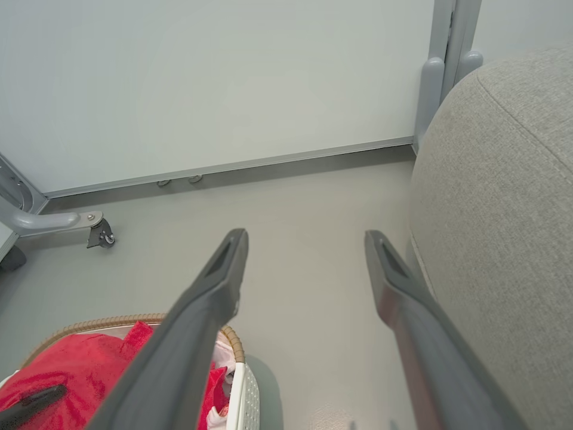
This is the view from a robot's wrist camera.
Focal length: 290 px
nearer item, the castor seen at (99, 233) vs the point at (168, 390): point at (168, 390)
the castor seen at (99, 233) to the point at (155, 99) dist (cm): 32
viewer distance to the point at (65, 138) (cm): 64
sensor-to-point at (351, 111) distance (cm): 59
